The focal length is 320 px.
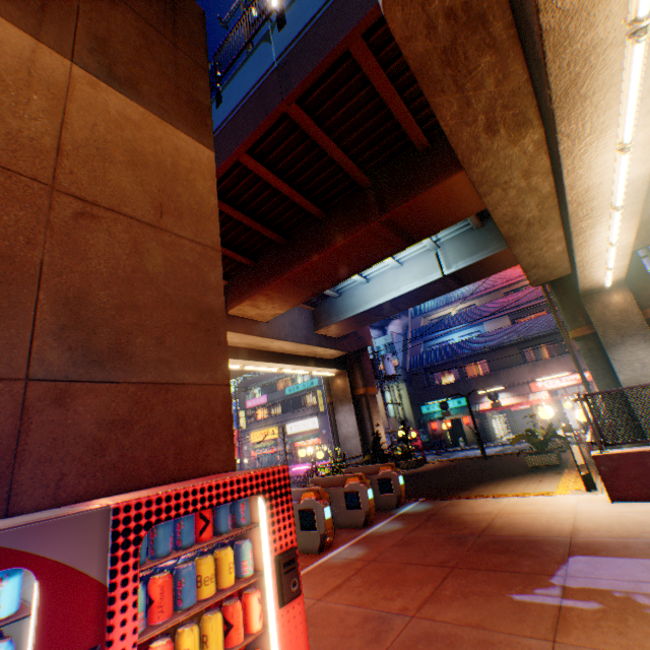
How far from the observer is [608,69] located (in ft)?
14.5

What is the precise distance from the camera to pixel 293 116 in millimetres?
7410

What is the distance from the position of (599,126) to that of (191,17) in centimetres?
664

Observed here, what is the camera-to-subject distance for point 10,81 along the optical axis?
2559 millimetres

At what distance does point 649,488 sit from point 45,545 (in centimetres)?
939

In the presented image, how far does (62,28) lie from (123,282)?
2609 mm

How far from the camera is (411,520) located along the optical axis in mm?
7941

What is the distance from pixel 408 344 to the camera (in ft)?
111

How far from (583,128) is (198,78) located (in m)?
6.03

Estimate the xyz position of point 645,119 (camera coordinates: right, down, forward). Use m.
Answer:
(5.28, -3.39, 5.35)

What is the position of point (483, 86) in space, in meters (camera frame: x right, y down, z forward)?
(2.64, -3.96, 5.40)

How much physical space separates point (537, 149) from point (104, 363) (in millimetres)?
8048

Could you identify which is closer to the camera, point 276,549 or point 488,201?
point 276,549

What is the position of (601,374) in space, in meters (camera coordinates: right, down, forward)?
(11.40, 2.03, 13.38)

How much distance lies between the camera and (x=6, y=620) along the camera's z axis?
122 cm

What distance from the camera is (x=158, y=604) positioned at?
1.61 m

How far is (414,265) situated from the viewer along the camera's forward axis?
14.2 metres

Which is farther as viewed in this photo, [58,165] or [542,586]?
[542,586]

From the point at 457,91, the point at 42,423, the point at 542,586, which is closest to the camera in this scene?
the point at 42,423

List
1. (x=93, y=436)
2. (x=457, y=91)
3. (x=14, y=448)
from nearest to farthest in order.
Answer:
1. (x=14, y=448)
2. (x=93, y=436)
3. (x=457, y=91)

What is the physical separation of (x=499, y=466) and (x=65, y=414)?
50.2ft

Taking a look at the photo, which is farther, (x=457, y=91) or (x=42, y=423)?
(x=457, y=91)

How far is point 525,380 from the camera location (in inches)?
997
